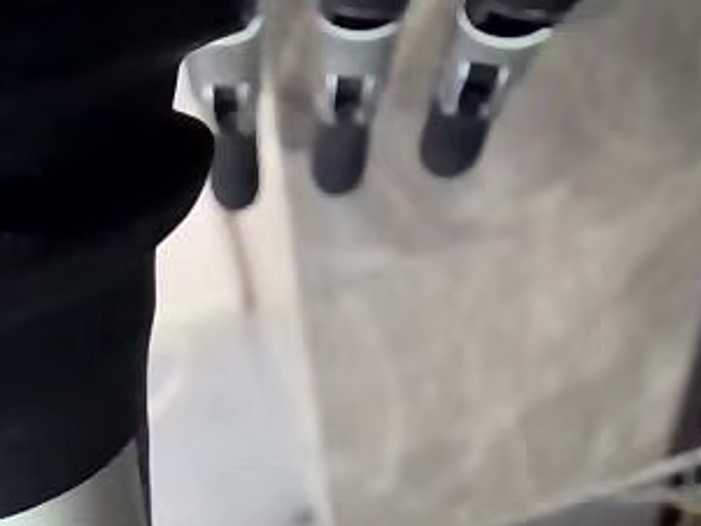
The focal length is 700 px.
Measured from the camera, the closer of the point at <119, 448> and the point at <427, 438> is the point at <119, 448>.
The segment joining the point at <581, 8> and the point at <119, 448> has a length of 15.9 cm.
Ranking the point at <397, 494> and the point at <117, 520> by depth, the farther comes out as the point at <397, 494>.
